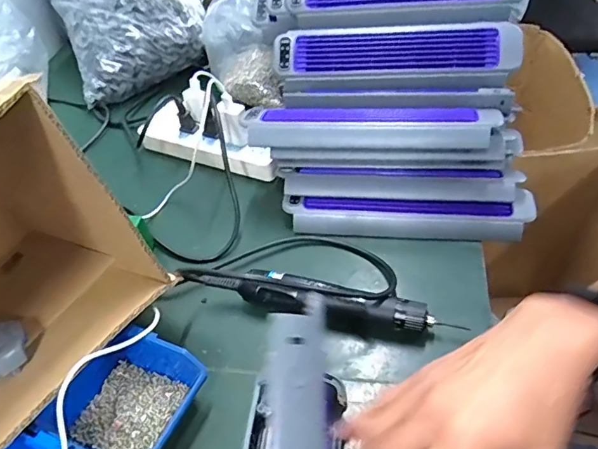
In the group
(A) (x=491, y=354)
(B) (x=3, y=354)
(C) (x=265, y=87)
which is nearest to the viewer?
(A) (x=491, y=354)

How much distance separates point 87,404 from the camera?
469mm

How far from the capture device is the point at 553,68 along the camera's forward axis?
4.427ft

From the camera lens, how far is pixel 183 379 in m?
0.47

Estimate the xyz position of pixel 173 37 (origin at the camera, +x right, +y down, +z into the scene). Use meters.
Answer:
(-0.206, -0.307, 0.832)

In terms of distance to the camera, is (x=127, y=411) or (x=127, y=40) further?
(x=127, y=40)

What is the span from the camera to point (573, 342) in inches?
10.96

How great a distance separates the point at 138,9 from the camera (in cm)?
82.7

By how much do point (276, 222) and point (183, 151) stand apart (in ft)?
0.71

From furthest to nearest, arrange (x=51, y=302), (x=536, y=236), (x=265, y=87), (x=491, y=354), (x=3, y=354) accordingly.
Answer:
(x=536, y=236)
(x=265, y=87)
(x=51, y=302)
(x=3, y=354)
(x=491, y=354)

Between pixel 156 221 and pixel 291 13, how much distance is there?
336mm

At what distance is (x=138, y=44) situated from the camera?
82.7 cm

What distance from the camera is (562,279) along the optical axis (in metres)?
1.24

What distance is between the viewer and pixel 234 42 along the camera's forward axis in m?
0.85

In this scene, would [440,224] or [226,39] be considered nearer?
[440,224]

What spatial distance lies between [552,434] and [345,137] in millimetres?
394

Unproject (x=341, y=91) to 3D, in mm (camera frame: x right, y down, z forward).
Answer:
(55, -167, 623)

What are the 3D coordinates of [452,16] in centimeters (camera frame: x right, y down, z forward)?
(19.6, -26.4, 62.5)

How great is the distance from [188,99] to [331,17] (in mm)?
235

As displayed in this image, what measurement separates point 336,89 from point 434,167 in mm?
162

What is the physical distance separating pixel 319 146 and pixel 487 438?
0.41 m

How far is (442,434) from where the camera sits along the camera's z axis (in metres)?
0.25
